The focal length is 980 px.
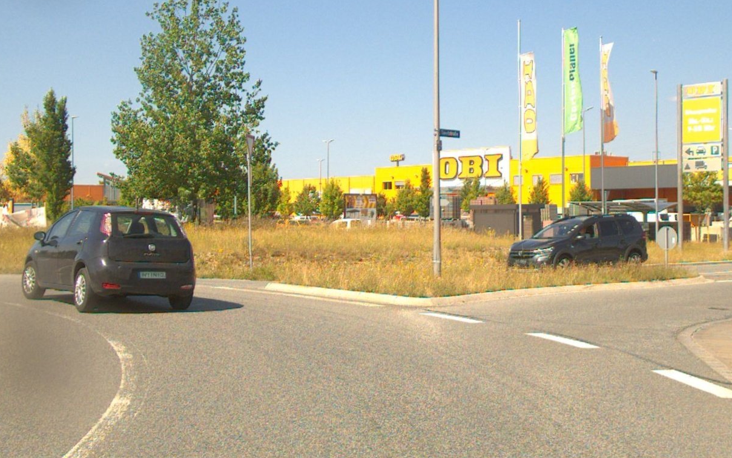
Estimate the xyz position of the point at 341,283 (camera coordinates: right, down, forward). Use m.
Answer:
(-0.46, 0.99, 18.78)

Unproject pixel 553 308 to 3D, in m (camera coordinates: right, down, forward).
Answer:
(3.15, 1.26, 16.35)

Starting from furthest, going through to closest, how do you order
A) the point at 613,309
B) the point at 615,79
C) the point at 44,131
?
1. the point at 44,131
2. the point at 615,79
3. the point at 613,309

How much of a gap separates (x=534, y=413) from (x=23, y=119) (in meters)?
61.5

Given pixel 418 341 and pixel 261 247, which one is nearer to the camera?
pixel 418 341

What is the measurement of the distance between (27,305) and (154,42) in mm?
28171

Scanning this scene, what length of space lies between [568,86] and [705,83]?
19.5 ft

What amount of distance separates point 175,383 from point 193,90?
35.8m

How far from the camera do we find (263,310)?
14.8 meters

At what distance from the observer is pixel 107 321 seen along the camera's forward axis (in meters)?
12.9

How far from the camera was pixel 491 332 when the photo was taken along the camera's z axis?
11.9m

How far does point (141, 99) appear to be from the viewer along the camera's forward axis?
138 ft

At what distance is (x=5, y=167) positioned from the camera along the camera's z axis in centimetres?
6386

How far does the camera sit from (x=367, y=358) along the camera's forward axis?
977 cm

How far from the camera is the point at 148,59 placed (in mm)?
41649

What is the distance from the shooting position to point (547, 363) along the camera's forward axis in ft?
31.0

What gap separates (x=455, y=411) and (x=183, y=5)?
1462 inches

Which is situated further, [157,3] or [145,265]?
[157,3]

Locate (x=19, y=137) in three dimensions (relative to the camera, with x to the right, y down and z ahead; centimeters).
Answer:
(-2222, -563, 6313)

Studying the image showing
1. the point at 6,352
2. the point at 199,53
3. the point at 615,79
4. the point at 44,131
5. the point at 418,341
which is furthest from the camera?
the point at 44,131

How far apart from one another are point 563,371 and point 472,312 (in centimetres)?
571

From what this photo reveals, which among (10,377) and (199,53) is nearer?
(10,377)

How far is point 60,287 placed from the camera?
1516 cm
